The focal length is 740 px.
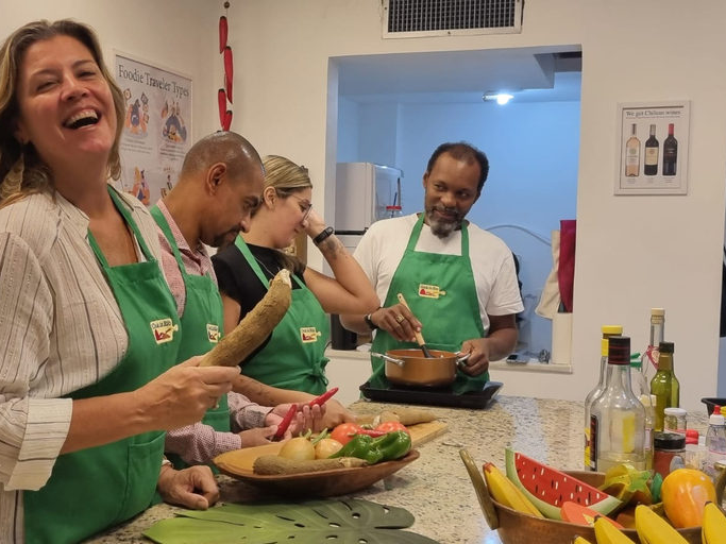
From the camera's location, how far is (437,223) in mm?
2864

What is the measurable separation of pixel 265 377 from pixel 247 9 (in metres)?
2.52

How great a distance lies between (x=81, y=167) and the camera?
116cm

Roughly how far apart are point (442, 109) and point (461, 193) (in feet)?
11.3

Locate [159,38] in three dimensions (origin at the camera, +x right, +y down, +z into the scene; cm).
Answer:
(-96, -110, 351)

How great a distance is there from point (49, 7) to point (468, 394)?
2.14 meters

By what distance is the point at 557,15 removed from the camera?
132 inches

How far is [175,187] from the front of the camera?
1.72 metres

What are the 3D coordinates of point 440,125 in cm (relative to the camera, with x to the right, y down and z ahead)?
(64, -121, 613)

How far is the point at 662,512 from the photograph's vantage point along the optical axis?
102cm

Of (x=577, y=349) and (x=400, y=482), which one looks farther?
(x=577, y=349)

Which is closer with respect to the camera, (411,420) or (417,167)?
(411,420)

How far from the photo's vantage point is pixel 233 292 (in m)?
1.88

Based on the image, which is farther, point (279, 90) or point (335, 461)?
point (279, 90)

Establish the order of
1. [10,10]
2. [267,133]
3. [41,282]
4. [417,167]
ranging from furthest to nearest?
1. [417,167]
2. [267,133]
3. [10,10]
4. [41,282]

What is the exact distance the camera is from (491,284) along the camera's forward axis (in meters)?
2.85

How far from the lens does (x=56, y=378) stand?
104 cm

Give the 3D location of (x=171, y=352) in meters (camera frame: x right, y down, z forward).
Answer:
(-0.32, 0.13, 1.25)

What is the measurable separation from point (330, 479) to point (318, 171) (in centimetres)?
260

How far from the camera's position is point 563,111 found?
5.92 meters

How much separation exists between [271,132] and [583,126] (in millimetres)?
1535

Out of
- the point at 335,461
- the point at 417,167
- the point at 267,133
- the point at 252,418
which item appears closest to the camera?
the point at 335,461

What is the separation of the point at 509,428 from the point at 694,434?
1.55 ft
